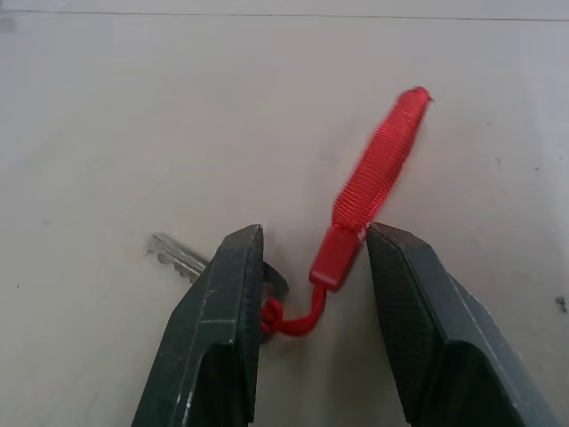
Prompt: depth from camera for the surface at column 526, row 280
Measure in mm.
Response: 91 millimeters.

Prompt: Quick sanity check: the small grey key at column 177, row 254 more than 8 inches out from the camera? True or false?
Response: False.

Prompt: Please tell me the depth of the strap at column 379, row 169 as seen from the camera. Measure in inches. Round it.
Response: 4 inches.

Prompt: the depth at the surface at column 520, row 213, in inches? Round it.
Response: 4 inches.

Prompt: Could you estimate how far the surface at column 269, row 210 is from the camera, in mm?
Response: 115 millimeters.

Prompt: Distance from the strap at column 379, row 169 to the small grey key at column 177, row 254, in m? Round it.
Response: 0.07 meters.

